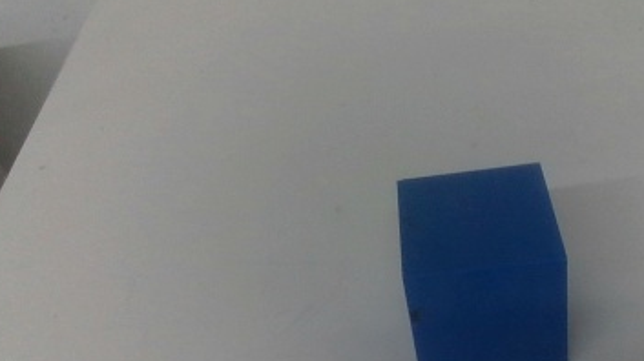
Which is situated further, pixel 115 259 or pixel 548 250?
pixel 115 259

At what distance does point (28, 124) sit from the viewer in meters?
0.68

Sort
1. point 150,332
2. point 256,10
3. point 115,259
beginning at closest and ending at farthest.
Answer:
point 150,332 < point 115,259 < point 256,10

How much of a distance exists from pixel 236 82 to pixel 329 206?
13.1cm

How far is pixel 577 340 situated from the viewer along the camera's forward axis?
265mm

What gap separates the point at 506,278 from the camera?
230mm

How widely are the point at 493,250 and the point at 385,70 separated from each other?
218mm

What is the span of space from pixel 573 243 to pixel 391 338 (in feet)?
0.26

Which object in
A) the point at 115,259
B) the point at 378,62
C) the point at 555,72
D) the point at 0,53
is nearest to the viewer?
the point at 115,259

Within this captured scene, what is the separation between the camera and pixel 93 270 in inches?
13.53

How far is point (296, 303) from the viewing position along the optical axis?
30.5 cm

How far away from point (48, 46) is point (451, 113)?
1.214ft

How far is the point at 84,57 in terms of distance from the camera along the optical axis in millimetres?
516

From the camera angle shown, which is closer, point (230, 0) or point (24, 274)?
point (24, 274)

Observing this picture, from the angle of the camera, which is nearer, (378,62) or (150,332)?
(150,332)

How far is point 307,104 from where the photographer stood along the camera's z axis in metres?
0.42

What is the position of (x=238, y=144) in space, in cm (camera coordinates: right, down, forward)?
(-4.0, -1.7, 40.2)

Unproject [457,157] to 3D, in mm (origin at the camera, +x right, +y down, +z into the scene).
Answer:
(59, -10, 361)

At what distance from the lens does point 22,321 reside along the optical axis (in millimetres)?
326

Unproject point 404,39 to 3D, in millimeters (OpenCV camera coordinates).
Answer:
(46, -78, 461)

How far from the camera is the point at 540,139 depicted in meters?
0.36

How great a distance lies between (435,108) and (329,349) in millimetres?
156
